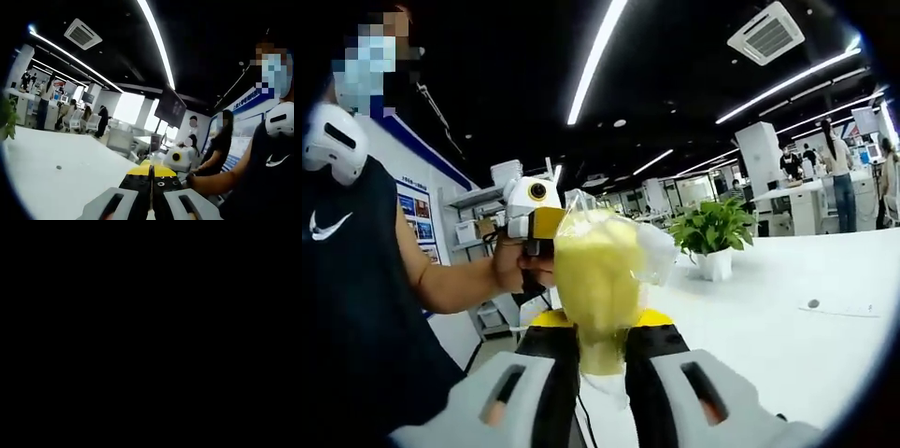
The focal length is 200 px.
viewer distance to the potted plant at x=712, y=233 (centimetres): 59
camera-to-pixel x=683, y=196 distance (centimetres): 546
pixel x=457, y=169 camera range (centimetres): 253
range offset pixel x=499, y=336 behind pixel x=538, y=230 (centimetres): 189
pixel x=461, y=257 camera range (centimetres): 213
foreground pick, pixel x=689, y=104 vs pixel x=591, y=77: pixel x=591, y=77
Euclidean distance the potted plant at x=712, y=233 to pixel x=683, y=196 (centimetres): 533
